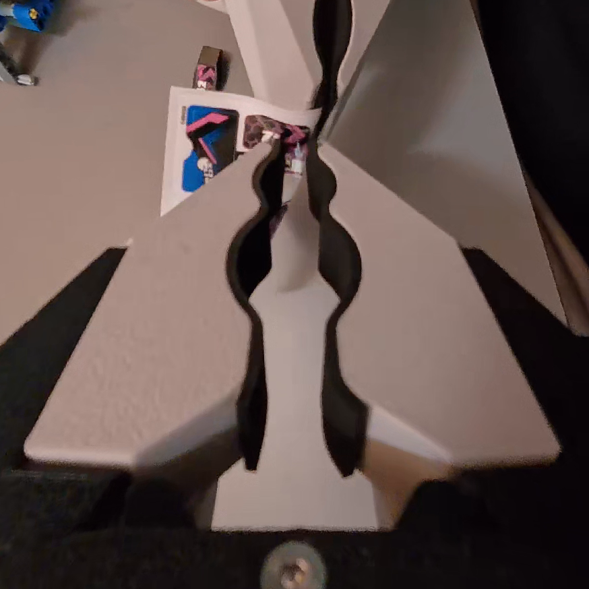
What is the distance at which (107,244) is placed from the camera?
0.262m

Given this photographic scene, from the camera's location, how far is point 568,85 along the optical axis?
0.217 metres

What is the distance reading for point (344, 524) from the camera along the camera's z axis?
24.4 cm

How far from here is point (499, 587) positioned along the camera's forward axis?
5.5 cm

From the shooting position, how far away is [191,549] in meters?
0.057

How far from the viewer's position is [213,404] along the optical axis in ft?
0.240

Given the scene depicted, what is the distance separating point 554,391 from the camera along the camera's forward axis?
0.247 feet
